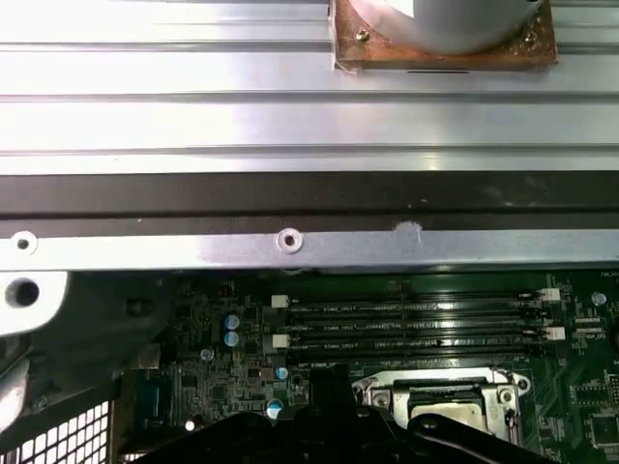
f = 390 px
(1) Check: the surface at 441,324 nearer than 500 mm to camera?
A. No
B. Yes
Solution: B.
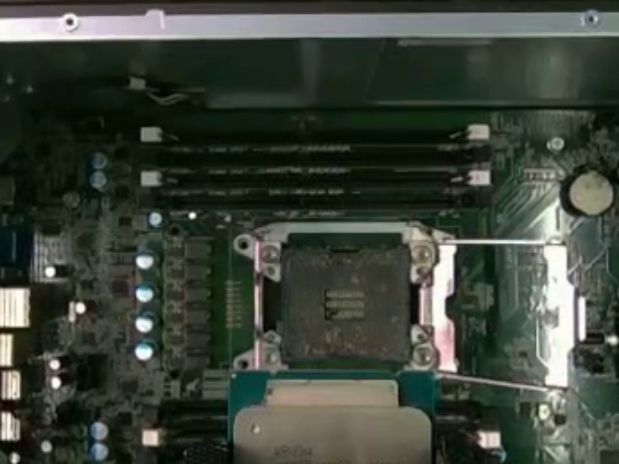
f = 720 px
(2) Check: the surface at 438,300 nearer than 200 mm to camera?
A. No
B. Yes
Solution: A.
